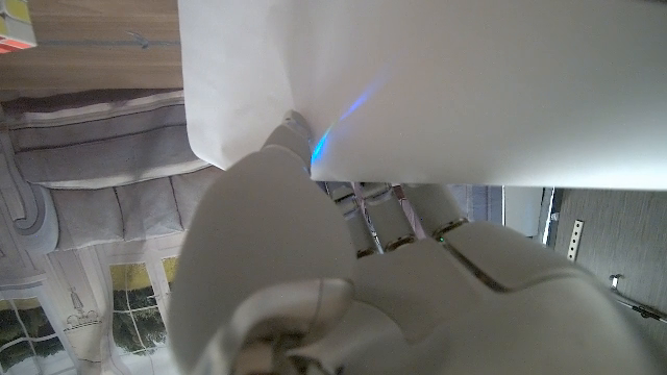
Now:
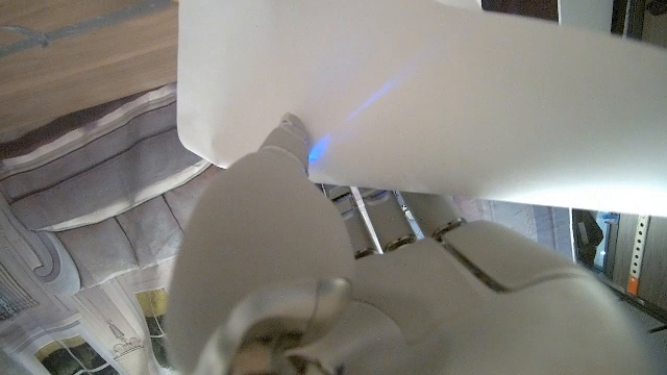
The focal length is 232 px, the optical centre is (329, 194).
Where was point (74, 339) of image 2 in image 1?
[29, 300]
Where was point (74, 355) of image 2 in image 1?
[21, 319]
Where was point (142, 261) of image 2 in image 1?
[128, 234]
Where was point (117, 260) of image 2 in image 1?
[102, 229]
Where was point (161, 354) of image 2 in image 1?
[120, 332]
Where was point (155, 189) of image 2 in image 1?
[164, 170]
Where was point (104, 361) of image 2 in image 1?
[53, 332]
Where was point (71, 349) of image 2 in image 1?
[20, 312]
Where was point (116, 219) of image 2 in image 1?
[115, 189]
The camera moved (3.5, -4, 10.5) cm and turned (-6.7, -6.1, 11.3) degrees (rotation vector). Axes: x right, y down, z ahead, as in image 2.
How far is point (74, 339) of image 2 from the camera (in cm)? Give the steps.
In image 1: (29, 300)
Lens distortion: small, but non-square pixels can throw off triangulation
Depth ≈ 70.4 cm
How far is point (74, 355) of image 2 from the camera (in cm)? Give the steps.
In image 1: (21, 319)
Lens distortion: small, but non-square pixels can throw off triangulation
Depth ≈ 72.7 cm
